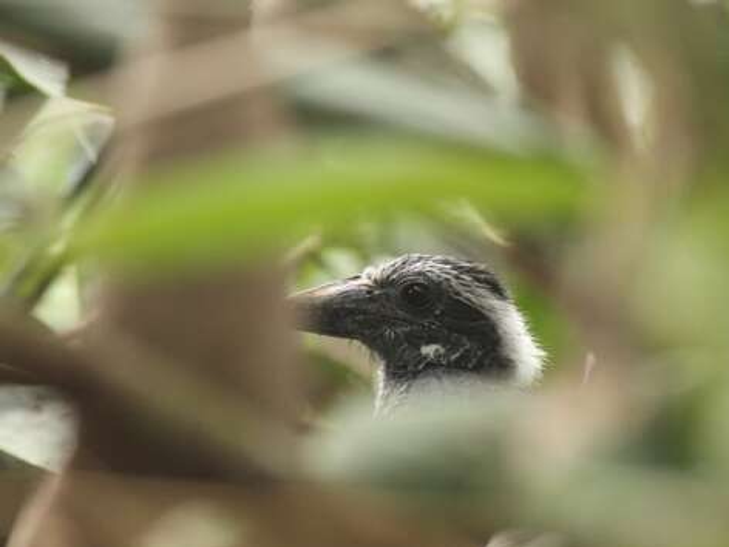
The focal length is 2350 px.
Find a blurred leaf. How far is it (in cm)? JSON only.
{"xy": [315, 200], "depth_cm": 46.3}
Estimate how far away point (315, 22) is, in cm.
53.7
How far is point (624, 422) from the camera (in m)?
0.486
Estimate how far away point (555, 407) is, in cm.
48.6
